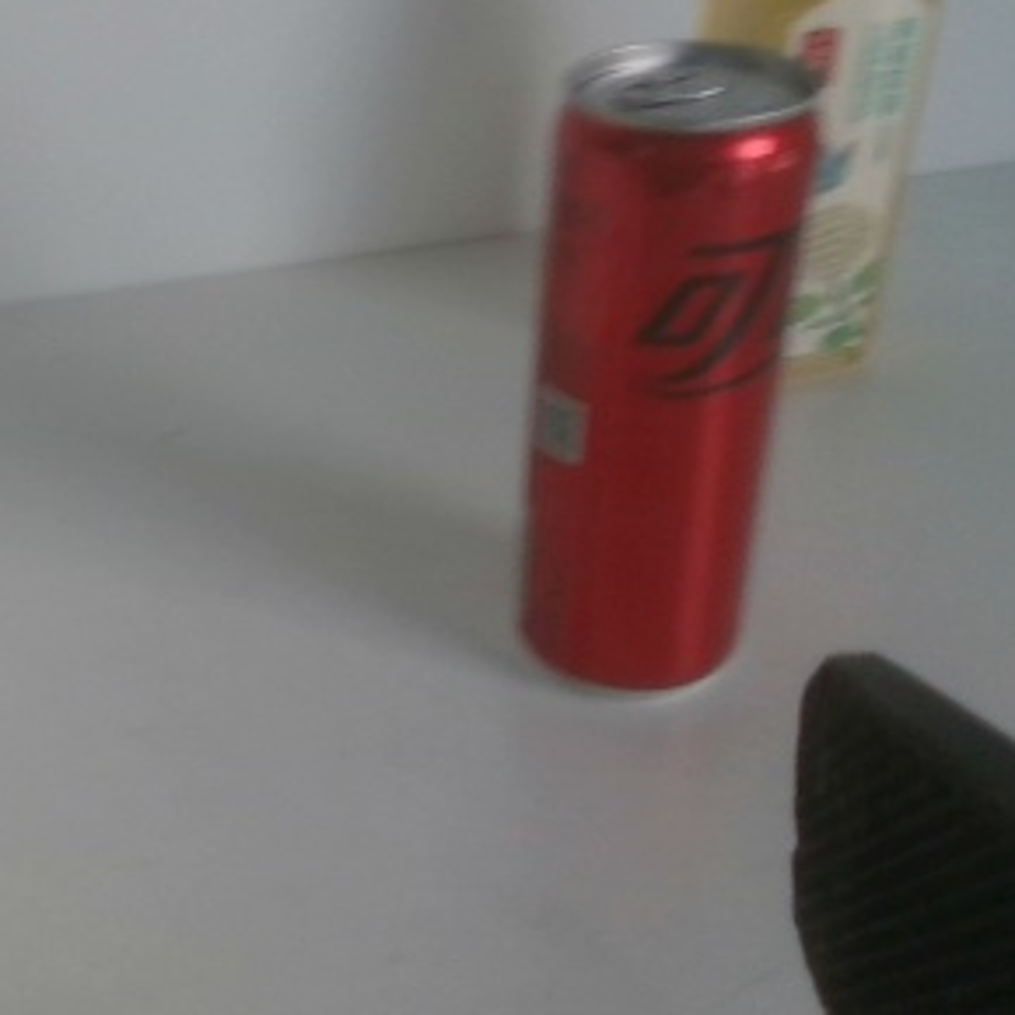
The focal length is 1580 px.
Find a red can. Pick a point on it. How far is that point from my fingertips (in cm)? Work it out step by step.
Where the fingertips would meet: at (328, 797), depth ≈ 11.9 cm
Red can: at (684, 127), depth ≈ 31.8 cm
Forward = object depth − fingertip depth = 31.8 − 11.9 = 19.9 cm
Right of the fingertips ≈ 7.8 cm
Down from the fingertips ≈ -8.3 cm
Total distance = √(forward² + right² + down²) = √(19.9² + 7.8² + (-8.3)²) = 22.9 cm
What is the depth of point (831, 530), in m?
0.452
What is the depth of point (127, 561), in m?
0.457
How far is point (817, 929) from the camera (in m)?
0.116
